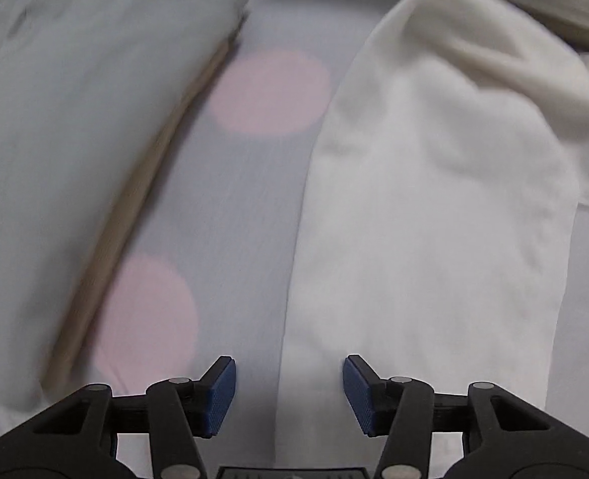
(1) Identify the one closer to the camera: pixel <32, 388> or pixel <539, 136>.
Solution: Pixel <32, 388>.
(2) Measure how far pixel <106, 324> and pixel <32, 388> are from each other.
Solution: 5.9cm.
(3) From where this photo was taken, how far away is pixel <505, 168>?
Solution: 19.8cm.
